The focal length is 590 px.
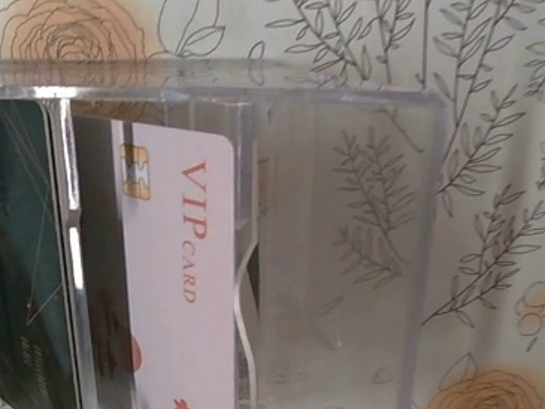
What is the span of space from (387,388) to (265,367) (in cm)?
4.2

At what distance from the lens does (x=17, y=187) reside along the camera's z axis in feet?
0.403

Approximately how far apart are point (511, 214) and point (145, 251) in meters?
0.113

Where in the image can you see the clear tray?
(345, 269)

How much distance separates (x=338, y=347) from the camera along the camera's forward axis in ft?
0.602

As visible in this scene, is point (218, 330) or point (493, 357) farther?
point (493, 357)

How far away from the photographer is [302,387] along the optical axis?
0.611 feet

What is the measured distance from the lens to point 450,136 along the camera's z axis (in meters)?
0.169

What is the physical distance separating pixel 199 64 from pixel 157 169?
0.169 feet

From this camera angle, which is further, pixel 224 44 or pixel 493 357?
pixel 493 357

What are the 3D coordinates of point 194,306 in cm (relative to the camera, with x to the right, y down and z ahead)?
(-1.6, 2.1, 11.7)

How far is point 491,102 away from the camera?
0.548 feet

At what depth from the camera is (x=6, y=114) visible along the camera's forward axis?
119 mm

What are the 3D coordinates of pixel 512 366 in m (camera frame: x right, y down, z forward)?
(0.080, 0.054, 0.192)

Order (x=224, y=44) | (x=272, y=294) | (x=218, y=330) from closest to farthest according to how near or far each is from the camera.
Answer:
(x=218, y=330) < (x=224, y=44) < (x=272, y=294)

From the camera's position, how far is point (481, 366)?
0.191 metres

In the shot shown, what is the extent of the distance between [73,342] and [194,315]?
0.097 feet

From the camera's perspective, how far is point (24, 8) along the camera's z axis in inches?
5.83
